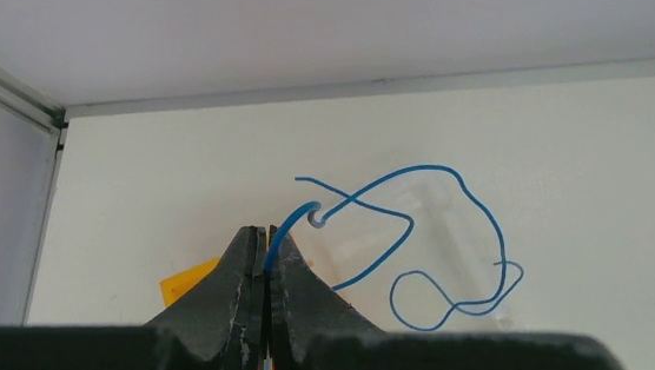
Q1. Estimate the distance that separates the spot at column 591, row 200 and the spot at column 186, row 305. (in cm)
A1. 43.2

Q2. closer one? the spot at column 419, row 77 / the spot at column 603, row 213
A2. spot at column 603, row 213

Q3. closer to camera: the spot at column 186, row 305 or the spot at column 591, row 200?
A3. spot at column 186, row 305

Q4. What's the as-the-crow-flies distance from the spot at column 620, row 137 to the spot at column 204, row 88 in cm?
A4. 40.0

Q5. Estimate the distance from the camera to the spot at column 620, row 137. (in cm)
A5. 45.5

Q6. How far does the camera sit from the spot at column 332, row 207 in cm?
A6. 49.0

